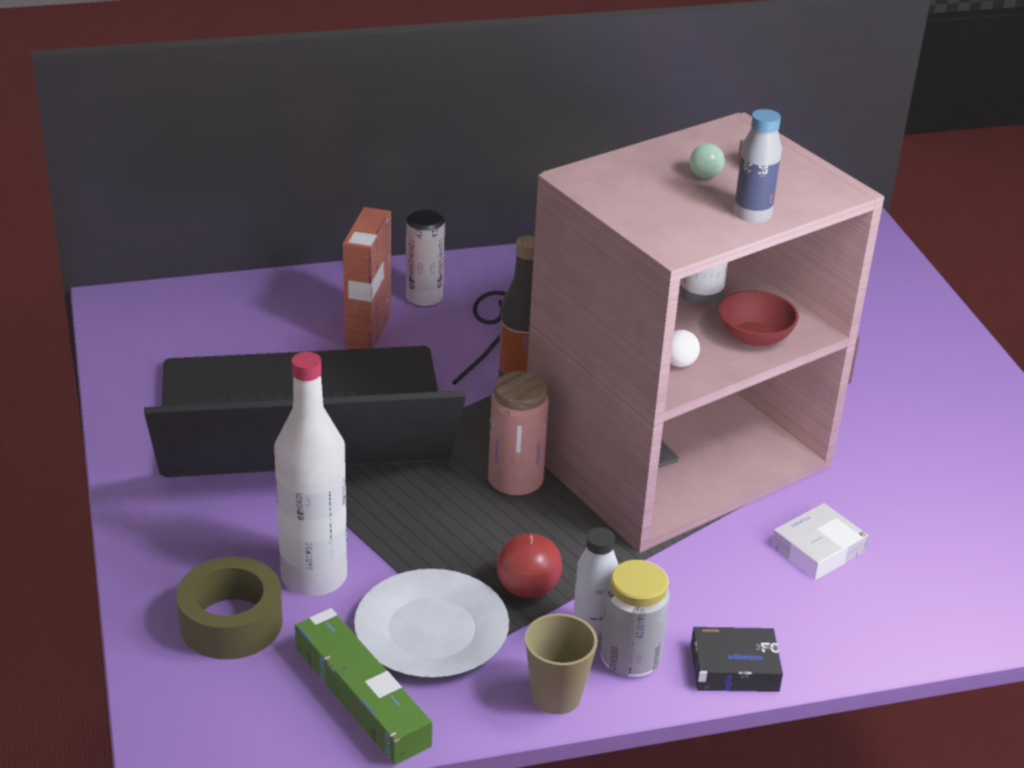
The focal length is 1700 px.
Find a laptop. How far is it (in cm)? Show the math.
Position in the image: (260, 423)
Endpoints: (146, 419), (464, 400)
Span in the image = sqrt((464 - 146)^2 + (419 - 400)^2) = 319 px
Real span: about 35.6 cm
Depth = focal length * real span / span in the image = 1700 * 35.6 / 319 = 189.7 cm
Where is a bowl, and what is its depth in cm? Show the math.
Position in the image: (757, 317)
Endpoints: (720, 318), (798, 318)
Span in the image = 798 - 720 = 78 px
Real span: about 9.2 cm
Depth = focal length * real span / span in the image = 1700 * 9.2 / 78 = 200.5 cm
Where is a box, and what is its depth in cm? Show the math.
Position in the image: (364, 686)
Endpoints: (342, 702), (383, 668)
Span in the image = sqrt((383 - 342)^2 + (702 - 668)^2) = 53 px
Real span: about 5.6 cm
Depth = focal length * real span / span in the image = 1700 * 5.6 / 53 = 179.6 cm
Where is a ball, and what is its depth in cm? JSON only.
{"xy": [684, 348], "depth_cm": 194.1}
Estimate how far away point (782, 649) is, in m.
1.892
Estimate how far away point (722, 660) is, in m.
1.833
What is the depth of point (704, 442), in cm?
216.6
